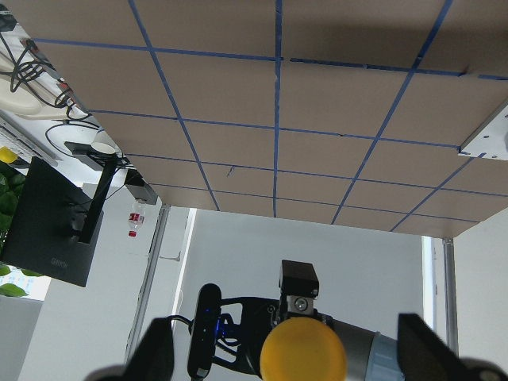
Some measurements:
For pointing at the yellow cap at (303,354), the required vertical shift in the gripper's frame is down.
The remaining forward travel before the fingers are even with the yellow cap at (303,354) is 90 millimetres.
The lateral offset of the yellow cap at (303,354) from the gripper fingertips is 21 millimetres right.
